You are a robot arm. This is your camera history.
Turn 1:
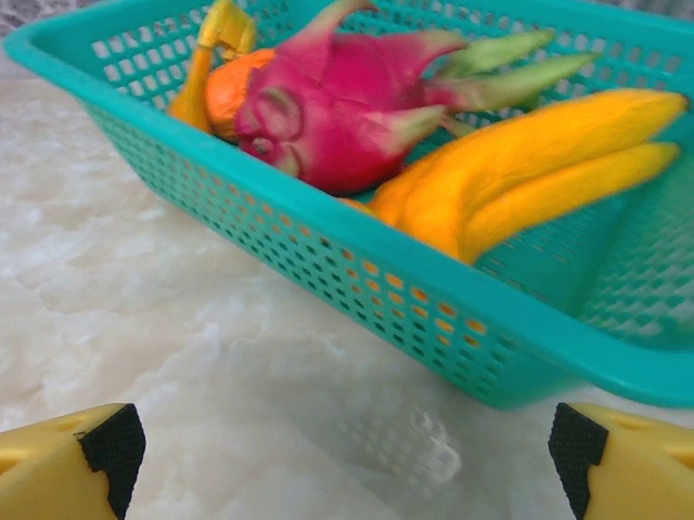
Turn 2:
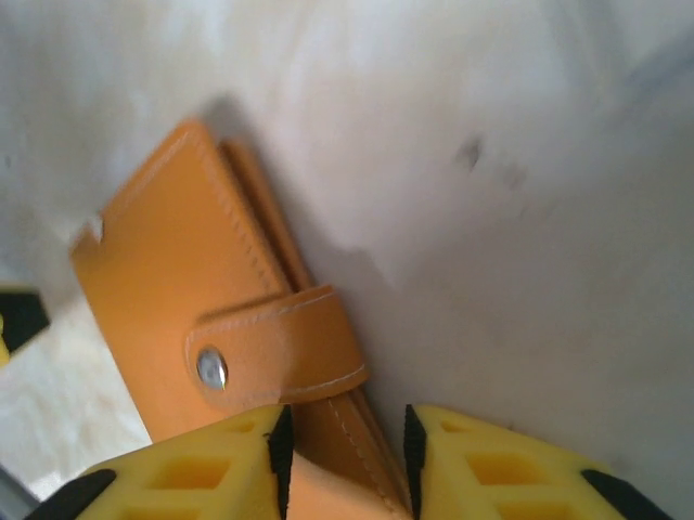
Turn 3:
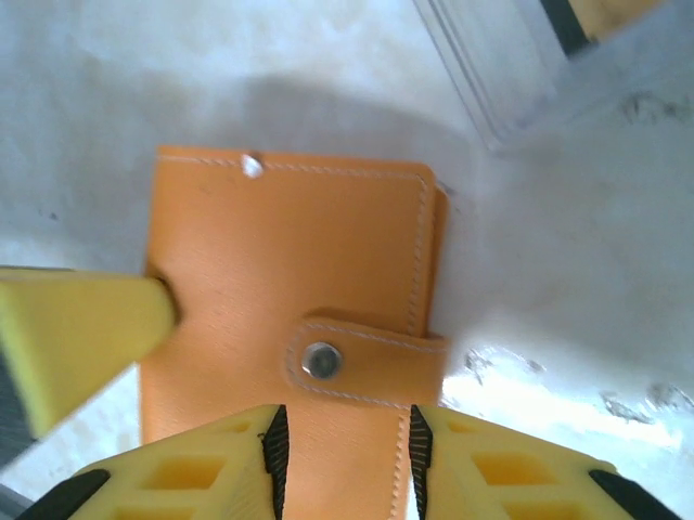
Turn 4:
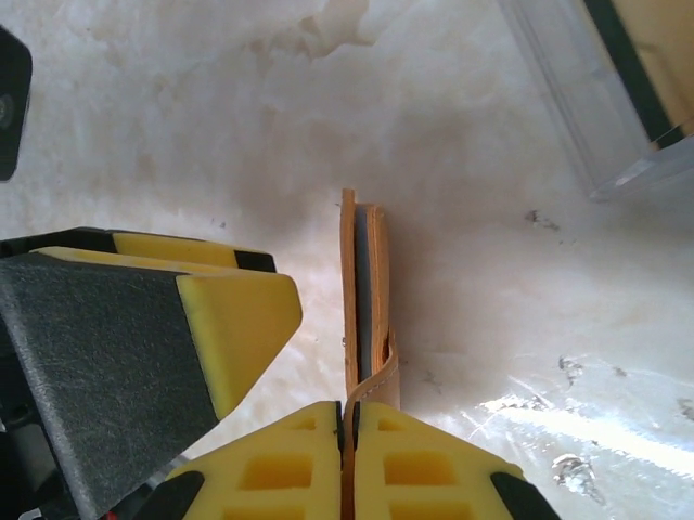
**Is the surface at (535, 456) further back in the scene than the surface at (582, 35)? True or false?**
True

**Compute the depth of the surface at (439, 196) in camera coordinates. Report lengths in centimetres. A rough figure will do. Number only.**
18

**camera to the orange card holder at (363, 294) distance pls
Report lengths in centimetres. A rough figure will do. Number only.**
18

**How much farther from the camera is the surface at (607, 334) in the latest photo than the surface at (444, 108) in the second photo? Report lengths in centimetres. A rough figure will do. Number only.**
7

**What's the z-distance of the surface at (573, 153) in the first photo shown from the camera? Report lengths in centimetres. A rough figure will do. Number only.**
22

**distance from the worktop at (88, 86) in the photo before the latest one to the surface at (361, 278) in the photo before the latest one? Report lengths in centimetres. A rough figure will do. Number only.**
15

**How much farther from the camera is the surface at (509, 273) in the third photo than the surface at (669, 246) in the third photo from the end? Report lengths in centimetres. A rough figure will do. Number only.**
5

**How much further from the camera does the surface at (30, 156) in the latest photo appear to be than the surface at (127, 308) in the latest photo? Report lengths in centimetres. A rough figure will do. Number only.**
33

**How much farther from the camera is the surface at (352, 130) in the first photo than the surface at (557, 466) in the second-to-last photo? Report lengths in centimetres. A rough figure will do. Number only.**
16

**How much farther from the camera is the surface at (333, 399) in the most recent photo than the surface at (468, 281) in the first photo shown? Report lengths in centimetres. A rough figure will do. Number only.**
11

